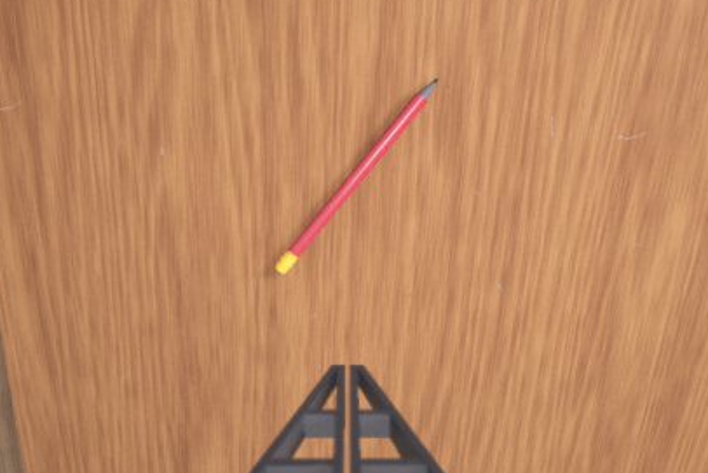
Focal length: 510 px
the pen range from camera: 30 cm.
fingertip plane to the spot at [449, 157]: 20 cm.
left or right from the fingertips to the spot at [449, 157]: Right.
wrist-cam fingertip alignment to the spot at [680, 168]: Right: 20 cm, up: 2 cm.
